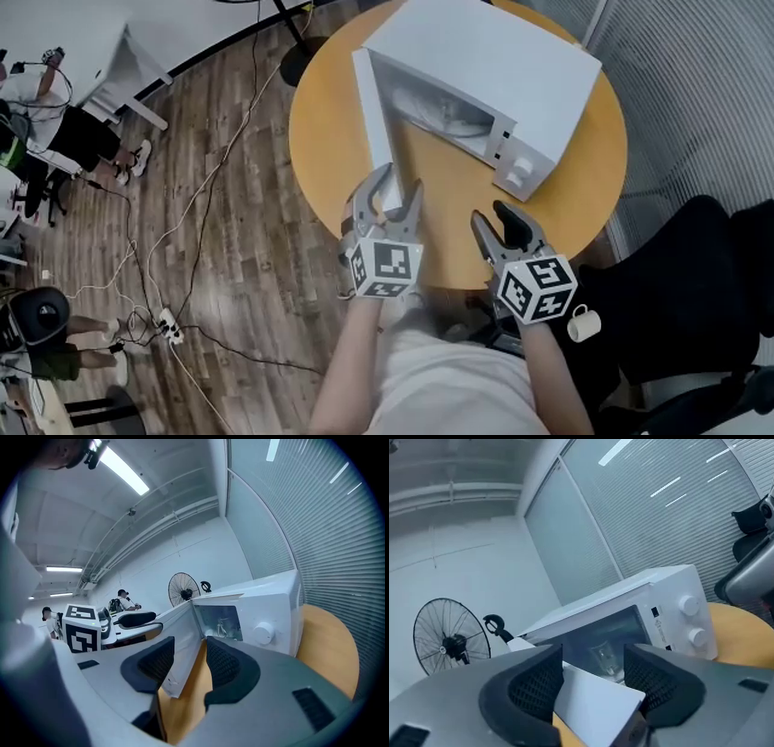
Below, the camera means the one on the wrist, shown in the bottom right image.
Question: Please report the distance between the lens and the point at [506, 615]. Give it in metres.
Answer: Somewhere near 1.600 m.

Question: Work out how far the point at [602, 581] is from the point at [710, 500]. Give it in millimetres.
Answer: 1005 mm or so.

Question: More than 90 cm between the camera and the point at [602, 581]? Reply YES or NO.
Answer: YES

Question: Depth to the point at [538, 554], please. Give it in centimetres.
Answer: Close to 187.1 cm.

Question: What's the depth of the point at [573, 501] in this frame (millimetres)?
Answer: Looks like 1131 mm.

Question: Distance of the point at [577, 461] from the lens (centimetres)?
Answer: Around 93.5 cm.

